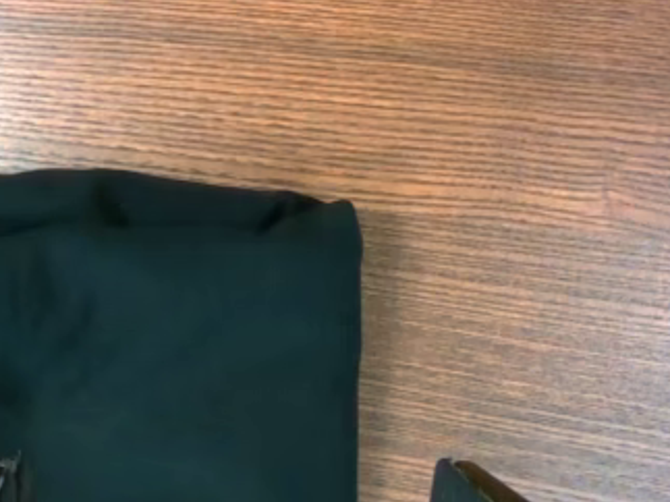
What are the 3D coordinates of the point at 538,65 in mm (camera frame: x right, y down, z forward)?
(68, -63, 242)

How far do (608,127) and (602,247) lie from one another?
41mm

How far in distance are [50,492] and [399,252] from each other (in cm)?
14.4

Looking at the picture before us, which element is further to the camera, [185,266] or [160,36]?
[160,36]

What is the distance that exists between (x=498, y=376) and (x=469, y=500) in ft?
0.527

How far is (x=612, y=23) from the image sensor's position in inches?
9.57

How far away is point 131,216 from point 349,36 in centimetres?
9.8

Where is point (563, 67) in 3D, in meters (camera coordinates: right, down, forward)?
(0.076, -0.063, 0.242)

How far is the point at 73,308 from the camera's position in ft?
0.684

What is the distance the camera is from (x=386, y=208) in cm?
23.9

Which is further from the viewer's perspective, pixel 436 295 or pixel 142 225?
pixel 436 295

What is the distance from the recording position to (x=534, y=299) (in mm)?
244

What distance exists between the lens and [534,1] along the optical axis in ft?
0.790

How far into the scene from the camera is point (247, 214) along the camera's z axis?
0.226 meters

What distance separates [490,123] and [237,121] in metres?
0.087

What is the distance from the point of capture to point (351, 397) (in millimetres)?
223

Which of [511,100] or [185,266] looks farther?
[511,100]

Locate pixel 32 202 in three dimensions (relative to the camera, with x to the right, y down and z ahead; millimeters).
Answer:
(-103, -17, 217)

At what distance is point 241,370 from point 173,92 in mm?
100

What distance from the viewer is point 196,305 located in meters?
0.212

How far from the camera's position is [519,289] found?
0.799ft
